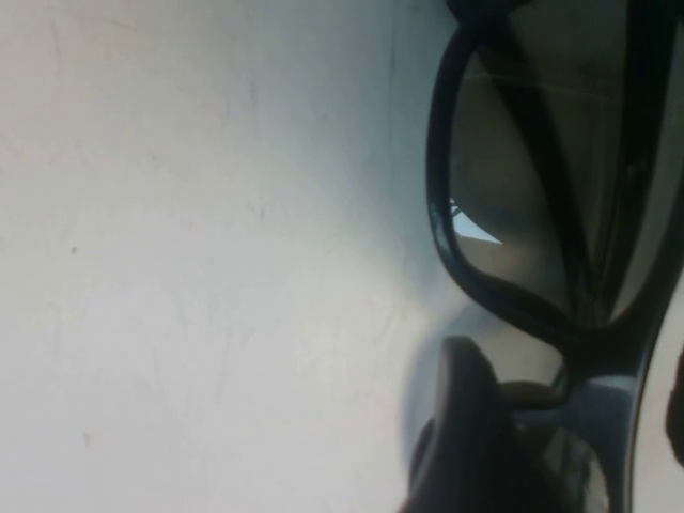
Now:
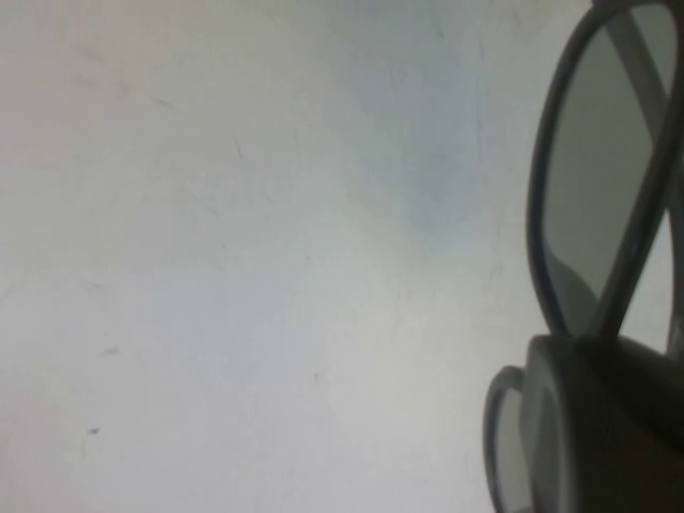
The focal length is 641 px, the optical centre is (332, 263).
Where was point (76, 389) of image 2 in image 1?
out of view
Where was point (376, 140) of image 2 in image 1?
[184, 15]
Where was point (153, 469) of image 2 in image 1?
out of view
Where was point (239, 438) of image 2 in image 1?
out of view
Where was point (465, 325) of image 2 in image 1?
[332, 372]
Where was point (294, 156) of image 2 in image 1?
[24, 24]
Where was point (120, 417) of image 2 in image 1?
out of view
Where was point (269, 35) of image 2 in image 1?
out of view
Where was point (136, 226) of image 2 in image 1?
out of view
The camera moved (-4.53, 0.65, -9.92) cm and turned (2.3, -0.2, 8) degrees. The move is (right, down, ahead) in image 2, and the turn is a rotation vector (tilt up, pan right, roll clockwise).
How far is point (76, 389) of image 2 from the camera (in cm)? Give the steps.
Same point in image 1: out of view, so can't triangulate
Estimated depth ~ 24.0 cm
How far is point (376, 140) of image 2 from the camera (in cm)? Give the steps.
Same point in image 1: (184, 15)
Lens distortion: small
Corrected for the turn = (184, 15) rotated by (-2.3, 0.2, -8) degrees = (158, 67)
Parallax in x = 158 - 376 = -218 px
Pixels from centre = 158 - 332 = -174 px
Depth = (focal length * move right - pixels from centre * move ahead) / parallax = (641 * (-4.53) - (-174) * (-9.92)) / (-218) = (-2903.73 - 1726.08) / (-218) = -4629.81 / (-218) = 21.2 cm
